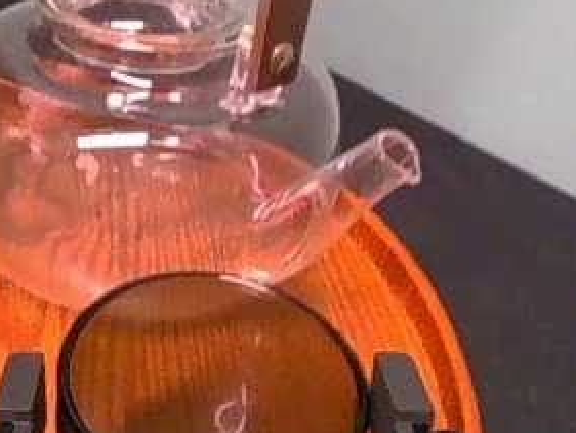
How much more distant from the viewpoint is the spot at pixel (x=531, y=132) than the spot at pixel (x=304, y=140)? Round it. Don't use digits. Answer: Six inches.
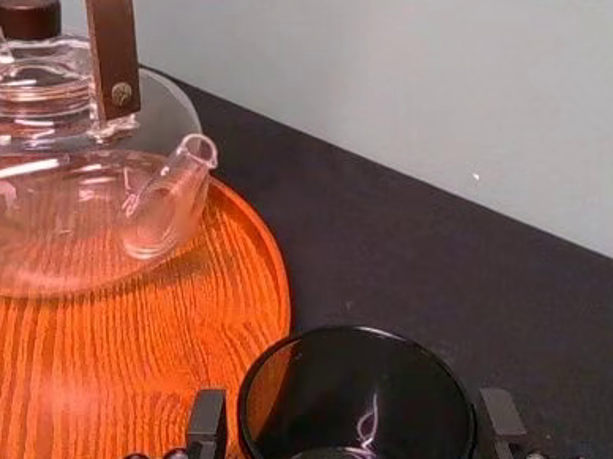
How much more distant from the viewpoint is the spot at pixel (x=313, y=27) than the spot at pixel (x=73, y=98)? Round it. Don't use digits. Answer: Seven inches.
